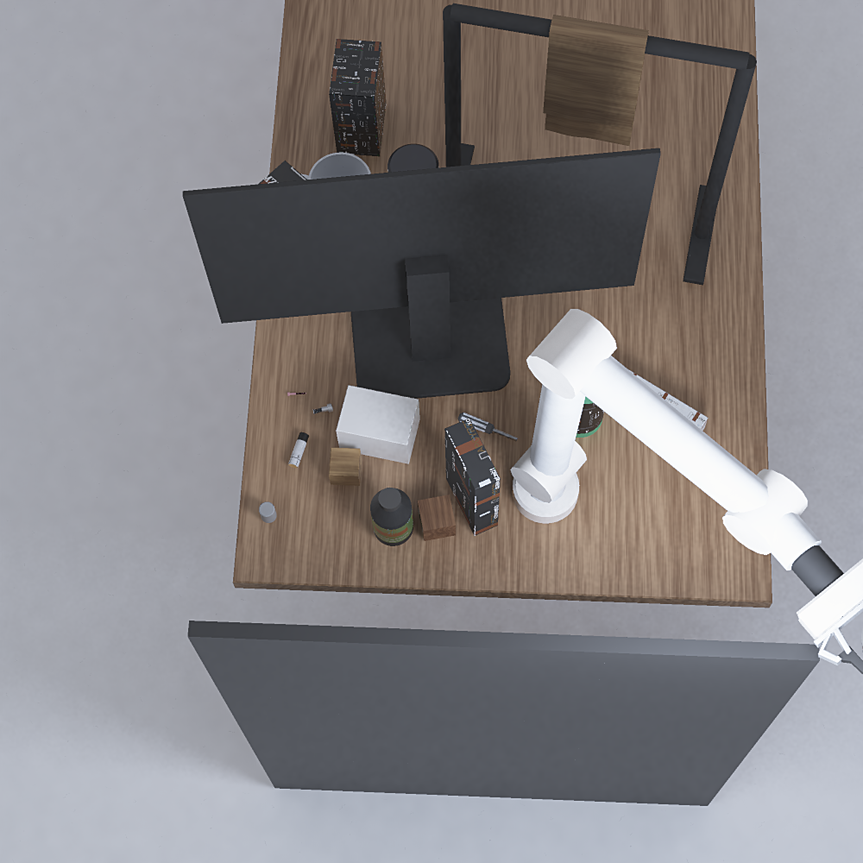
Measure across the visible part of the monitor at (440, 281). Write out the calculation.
Real span ≈ 56.6 cm
Opposite edges: (215, 302), (637, 264)
Span in pixels = √((637 - 215)² + (302 - 264)²) = 424 px
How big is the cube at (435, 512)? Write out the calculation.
Real span ≈ 5.6 cm
Opposite edges: (433, 498), (440, 538)
Span in pixels = √((440 - 433)² + (538 - 498)²) = 41 px
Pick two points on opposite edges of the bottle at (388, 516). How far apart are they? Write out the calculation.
Real span ≈ 5.3 cm
Opposite edges: (372, 519), (411, 514)
Span in pixels = √((411 - 372)² + (519 - 514)²) = 39 px
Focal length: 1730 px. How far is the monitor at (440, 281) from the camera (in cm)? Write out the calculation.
Distance = focal length · real span / span in pixels = 1730 · 56.6 / 424 = 230.9 cm
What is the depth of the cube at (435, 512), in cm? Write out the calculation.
Distance = focal length · real span / span in pixels = 1730 · 5.6 / 41 = 236.3 cm
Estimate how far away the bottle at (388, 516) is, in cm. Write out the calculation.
Distance = focal length · real span / span in pixels = 1730 · 5.3 / 39 = 235.1 cm
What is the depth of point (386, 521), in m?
2.307
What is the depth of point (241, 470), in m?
3.261
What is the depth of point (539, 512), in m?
2.366
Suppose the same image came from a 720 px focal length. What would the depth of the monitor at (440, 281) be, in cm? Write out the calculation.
Distance = focal length · real span / span in pixels = 720 · 56.6 / 424 = 96.1 cm
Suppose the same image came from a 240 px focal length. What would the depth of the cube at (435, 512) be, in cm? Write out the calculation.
Distance = focal length · real span / span in pixels = 240 · 5.6 / 41 = 32.8 cm
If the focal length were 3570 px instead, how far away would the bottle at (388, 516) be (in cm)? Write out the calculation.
Distance = focal length · real span / span in pixels = 3570 · 5.3 / 39 = 485.2 cm
